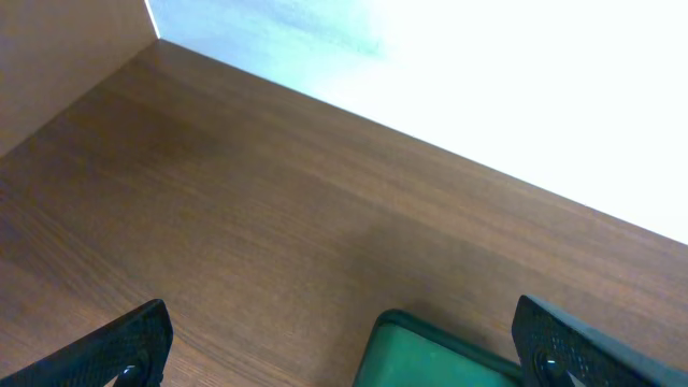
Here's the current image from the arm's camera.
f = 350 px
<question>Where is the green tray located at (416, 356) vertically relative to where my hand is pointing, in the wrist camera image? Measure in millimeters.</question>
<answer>Down: 264 mm</answer>
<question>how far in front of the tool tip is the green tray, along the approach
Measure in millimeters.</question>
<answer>201 mm</answer>
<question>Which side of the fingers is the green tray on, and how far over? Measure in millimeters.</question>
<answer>Right: 80 mm</answer>
